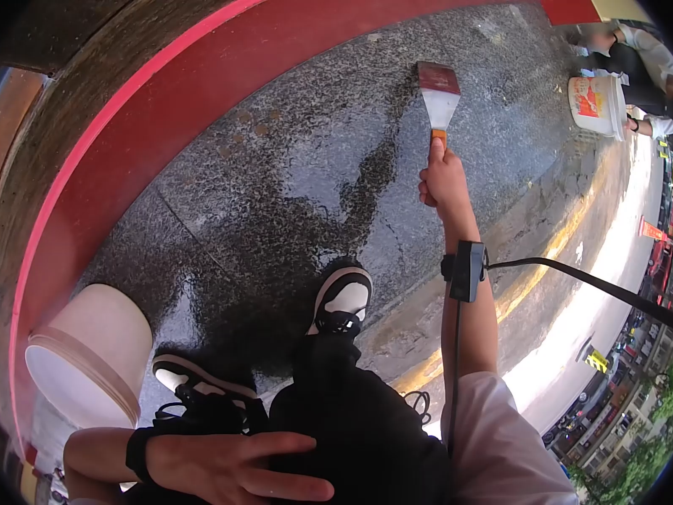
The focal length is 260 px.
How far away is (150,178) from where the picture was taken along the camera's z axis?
0.32 m

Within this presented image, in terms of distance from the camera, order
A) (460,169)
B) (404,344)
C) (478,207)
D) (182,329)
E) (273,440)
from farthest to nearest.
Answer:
(404,344) > (478,207) > (182,329) > (460,169) > (273,440)

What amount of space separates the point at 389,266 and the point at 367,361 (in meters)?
0.45

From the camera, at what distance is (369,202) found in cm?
45.4

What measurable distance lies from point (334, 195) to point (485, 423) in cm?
39.0

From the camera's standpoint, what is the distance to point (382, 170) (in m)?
0.43

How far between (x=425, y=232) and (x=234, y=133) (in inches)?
15.92

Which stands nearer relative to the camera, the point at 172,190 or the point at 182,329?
the point at 172,190

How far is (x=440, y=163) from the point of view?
0.32 metres

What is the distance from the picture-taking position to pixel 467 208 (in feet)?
0.98

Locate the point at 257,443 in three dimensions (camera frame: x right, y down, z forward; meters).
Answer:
(-0.047, 0.113, 0.116)

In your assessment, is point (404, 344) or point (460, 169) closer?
point (460, 169)

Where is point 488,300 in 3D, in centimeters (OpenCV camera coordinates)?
(19.7, 6.1, 28.8)

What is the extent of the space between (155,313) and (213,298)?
13.7 centimetres

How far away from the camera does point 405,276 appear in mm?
537

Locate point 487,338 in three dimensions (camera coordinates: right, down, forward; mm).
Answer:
(188, 107, 268)

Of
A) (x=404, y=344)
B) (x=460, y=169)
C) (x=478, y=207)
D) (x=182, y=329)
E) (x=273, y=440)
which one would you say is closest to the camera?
(x=273, y=440)

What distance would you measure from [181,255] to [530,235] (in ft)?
3.71

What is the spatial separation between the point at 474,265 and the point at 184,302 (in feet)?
1.56

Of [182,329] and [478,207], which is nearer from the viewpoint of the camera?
[182,329]

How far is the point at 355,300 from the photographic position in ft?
1.48

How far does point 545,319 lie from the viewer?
1.09 m

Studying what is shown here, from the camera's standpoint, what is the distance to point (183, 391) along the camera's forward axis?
41.4 centimetres
